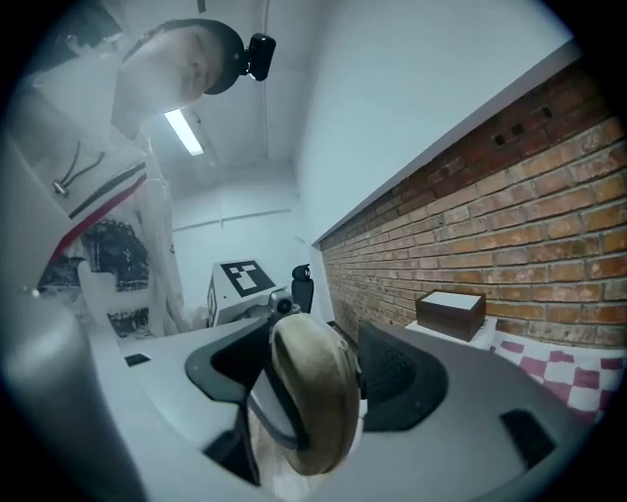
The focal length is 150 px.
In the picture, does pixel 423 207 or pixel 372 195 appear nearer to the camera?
pixel 423 207

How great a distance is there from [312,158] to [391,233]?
4.088ft

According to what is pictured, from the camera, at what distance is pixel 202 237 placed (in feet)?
6.957

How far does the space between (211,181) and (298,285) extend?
250.7cm

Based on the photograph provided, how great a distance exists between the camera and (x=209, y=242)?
213.6 centimetres

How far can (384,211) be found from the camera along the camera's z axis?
84.1cm

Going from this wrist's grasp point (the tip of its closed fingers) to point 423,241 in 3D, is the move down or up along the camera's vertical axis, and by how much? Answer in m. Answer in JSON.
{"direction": "up", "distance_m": 0.089}

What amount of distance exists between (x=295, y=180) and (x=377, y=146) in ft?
7.273

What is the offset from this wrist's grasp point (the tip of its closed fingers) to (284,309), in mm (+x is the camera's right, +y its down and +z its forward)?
(-26, 13, 49)

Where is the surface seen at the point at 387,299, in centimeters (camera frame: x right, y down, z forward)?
(50.6, 34.8, 93.7)

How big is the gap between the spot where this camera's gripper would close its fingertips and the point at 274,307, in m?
0.057

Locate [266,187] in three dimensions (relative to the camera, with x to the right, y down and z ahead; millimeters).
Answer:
(-836, -1089, 2445)

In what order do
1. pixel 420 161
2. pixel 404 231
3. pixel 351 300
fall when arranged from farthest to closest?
pixel 351 300 → pixel 404 231 → pixel 420 161

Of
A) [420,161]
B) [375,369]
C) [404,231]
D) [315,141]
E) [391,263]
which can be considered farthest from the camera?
[315,141]

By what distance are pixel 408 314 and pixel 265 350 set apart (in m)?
0.945

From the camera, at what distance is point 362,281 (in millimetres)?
1238

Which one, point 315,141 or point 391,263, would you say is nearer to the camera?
point 391,263

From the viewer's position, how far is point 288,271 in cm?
229.9

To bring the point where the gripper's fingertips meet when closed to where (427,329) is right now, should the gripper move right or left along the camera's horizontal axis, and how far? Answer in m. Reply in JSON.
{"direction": "right", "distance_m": 0.381}

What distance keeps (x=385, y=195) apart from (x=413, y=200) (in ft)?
0.688

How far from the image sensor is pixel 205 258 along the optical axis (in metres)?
2.089

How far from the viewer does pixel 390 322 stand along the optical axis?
3.017ft

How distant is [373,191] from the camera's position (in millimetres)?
704

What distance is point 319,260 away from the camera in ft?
7.673

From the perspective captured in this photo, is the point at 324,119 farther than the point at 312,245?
No

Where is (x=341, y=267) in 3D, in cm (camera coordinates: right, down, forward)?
(31.0, 20.4, 166.8)

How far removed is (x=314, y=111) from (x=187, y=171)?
2.629 m
